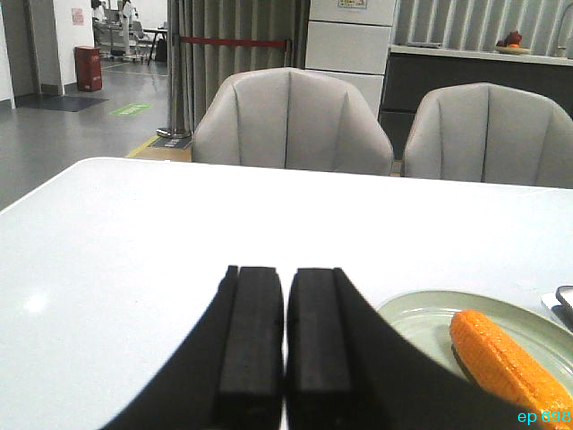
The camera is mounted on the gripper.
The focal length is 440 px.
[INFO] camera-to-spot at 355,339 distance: 81 mm
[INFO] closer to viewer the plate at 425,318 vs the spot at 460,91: The plate at 425,318
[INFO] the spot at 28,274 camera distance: 476 mm
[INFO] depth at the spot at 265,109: 1134 mm
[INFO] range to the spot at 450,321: 426 mm
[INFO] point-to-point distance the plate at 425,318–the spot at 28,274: 416 mm
